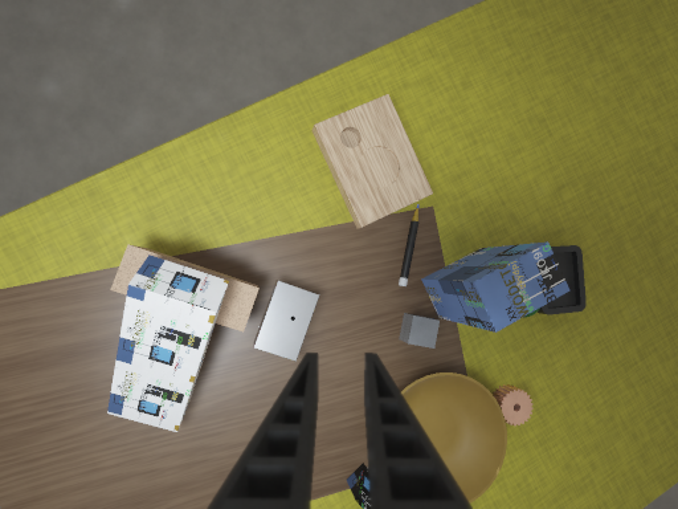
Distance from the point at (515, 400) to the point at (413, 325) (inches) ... 6.0 in
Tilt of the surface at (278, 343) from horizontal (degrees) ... 0°
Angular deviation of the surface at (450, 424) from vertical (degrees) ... 90°
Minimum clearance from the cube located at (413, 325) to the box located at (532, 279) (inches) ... 0.4 in
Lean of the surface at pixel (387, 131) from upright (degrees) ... 90°
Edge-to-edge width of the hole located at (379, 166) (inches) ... 1.8 in
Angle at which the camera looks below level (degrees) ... 79°
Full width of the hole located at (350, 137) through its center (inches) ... 0.9 in
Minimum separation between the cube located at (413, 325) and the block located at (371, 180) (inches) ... 4.2 in
